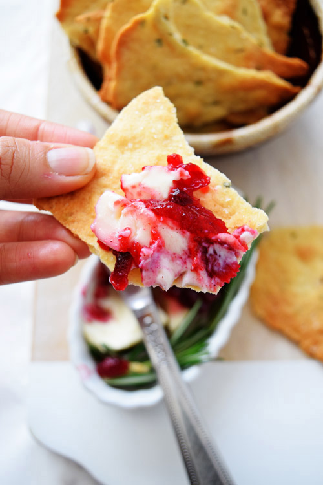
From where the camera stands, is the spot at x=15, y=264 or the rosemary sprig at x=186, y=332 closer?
The spot at x=15, y=264
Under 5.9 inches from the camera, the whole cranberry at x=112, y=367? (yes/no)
No
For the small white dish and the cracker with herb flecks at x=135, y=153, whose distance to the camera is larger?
The small white dish
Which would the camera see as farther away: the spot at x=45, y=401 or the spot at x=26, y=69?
The spot at x=26, y=69
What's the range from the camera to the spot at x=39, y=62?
13.6 inches
